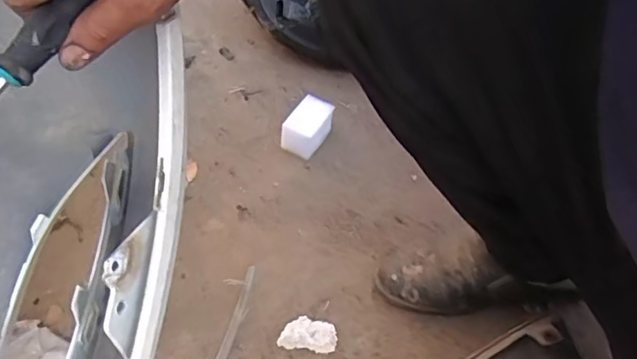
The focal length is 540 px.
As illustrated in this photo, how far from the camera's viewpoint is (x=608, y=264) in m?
0.356

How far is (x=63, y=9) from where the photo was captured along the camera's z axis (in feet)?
1.104

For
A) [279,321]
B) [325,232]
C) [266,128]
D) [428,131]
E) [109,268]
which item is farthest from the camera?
[266,128]

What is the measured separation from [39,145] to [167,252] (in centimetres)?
22.9

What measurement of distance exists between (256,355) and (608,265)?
39.9 cm

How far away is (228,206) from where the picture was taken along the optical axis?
0.751m

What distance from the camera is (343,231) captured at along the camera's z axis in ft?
2.406

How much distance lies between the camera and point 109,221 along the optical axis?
0.470 m

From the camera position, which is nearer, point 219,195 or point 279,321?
point 279,321

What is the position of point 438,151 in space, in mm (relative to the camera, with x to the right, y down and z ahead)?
(99, -23, 446)

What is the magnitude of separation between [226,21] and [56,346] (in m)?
0.636

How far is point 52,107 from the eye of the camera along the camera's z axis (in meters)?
0.523

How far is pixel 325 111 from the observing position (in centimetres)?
80.6

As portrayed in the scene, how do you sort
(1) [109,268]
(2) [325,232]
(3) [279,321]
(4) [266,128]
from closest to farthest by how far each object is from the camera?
(1) [109,268] < (3) [279,321] < (2) [325,232] < (4) [266,128]

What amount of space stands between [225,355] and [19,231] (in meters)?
0.254

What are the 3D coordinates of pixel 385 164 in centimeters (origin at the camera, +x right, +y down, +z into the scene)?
(10.1, -2.3, 81.9)

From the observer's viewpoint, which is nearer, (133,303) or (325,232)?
(133,303)

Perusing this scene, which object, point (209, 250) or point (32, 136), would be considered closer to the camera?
point (32, 136)

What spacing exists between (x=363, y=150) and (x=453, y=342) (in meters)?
0.321

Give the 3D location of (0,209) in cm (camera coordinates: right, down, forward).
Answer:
(-32.5, 3.1, 55.2)

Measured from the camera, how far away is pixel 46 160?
53.6cm

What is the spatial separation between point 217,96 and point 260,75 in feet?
0.279

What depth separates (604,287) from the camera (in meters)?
0.371
